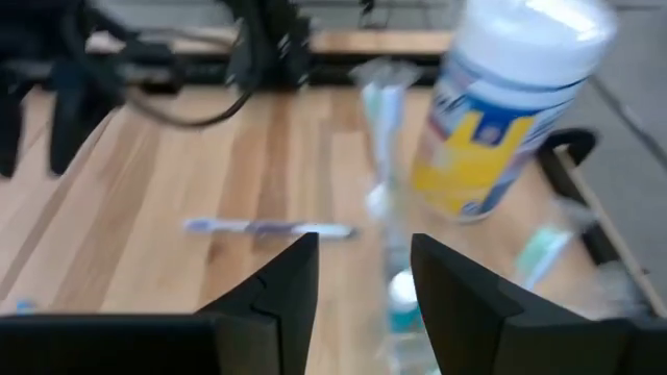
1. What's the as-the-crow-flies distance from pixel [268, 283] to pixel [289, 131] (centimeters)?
41.3
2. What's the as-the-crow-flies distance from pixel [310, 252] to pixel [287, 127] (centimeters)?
40.3
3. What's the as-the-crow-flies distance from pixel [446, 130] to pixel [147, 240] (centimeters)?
32.2
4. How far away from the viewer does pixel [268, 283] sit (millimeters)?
71
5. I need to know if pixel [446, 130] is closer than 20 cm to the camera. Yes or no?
No
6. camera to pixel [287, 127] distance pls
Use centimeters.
47.4
